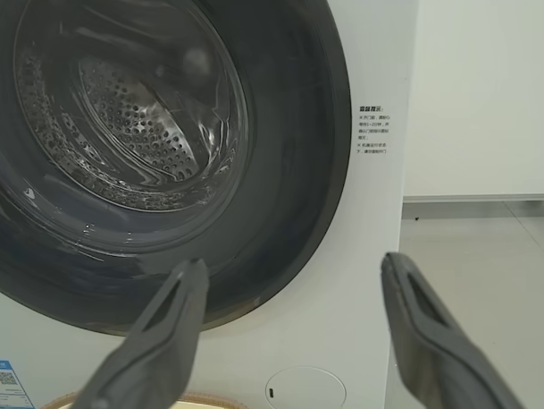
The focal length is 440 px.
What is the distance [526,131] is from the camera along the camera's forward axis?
1.067 m

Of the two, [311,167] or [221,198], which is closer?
[311,167]

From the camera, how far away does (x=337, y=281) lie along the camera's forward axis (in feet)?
1.659

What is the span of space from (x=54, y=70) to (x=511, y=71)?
3.145 ft

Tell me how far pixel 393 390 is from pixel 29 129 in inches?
24.48

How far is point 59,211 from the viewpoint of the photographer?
1.721 feet

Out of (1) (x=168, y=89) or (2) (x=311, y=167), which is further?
(1) (x=168, y=89)

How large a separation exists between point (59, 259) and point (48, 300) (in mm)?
50

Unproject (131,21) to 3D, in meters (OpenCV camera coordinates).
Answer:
(-0.134, -0.174, 0.434)

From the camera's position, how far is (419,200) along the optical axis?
3.852ft

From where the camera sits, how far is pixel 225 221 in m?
0.477

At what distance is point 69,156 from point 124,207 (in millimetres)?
83

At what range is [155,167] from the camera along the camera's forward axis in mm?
519

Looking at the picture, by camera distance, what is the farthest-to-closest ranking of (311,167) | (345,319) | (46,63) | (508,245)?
(508,245) > (345,319) > (46,63) > (311,167)

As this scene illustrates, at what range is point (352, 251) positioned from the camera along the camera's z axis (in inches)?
19.13

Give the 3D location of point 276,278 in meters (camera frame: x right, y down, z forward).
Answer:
(0.004, 0.077, 0.463)

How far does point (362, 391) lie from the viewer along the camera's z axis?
1.916ft
